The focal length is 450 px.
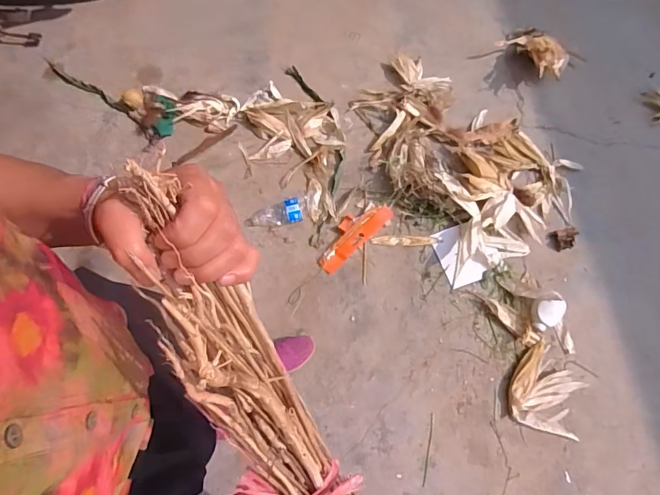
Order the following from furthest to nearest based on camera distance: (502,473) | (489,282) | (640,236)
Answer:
(640,236) → (489,282) → (502,473)

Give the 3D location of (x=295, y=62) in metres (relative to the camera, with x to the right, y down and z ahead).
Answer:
(-0.136, -0.716, 1.712)

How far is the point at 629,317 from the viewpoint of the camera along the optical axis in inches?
57.30

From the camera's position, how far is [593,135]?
1659 mm

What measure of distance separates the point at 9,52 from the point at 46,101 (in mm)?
353

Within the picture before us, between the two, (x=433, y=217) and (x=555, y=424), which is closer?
(x=555, y=424)

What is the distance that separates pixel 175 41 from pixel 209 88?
0.862 feet

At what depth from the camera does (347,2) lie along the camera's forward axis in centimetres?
189.6

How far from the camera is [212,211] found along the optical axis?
0.26 meters

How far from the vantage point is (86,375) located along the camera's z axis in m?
0.32

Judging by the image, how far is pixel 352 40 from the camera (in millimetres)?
1794

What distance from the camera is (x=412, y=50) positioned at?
1.75 m

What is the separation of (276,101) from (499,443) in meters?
1.32

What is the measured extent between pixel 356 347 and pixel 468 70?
1143 millimetres

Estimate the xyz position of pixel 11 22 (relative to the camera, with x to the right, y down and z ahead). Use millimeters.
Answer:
(-1375, -974, 1873)

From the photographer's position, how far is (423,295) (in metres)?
1.42

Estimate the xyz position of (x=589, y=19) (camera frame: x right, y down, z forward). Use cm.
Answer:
(105.5, -93.2, 184.2)

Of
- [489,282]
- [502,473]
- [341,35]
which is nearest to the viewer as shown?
[502,473]

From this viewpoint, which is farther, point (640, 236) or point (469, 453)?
point (640, 236)

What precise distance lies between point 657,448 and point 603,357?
0.27 m

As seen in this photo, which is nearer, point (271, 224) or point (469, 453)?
point (469, 453)

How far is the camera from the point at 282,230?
4.894 feet

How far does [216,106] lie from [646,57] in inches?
66.30
